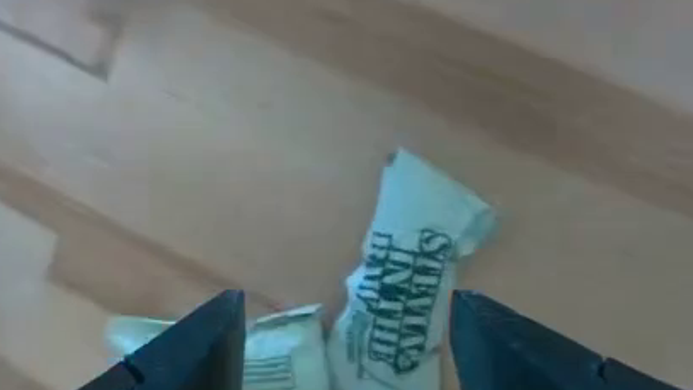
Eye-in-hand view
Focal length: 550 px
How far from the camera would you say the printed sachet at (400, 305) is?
Around 11.5 centimeters.
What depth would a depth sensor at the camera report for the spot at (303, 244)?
Around 12.9 centimeters.
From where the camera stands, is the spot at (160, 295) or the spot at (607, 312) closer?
The spot at (607, 312).
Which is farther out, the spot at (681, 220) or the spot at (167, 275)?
The spot at (167, 275).
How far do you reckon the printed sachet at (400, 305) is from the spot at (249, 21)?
Around 7.2 centimeters.
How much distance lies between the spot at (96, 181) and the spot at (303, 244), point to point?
Around 5.8 centimeters.
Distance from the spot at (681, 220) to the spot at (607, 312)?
Around 2.3 centimeters.
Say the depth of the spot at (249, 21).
Around 12.7 centimeters.
